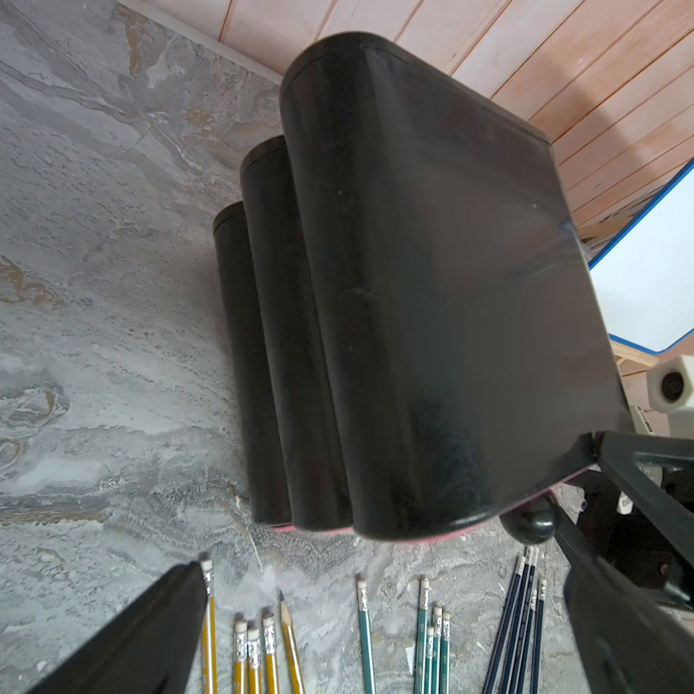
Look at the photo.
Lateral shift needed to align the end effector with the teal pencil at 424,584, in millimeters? The horizontal offset in the image from the tool tip to the teal pencil at 424,584 is 33 millimeters to the right.
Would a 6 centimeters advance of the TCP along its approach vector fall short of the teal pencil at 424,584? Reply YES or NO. YES
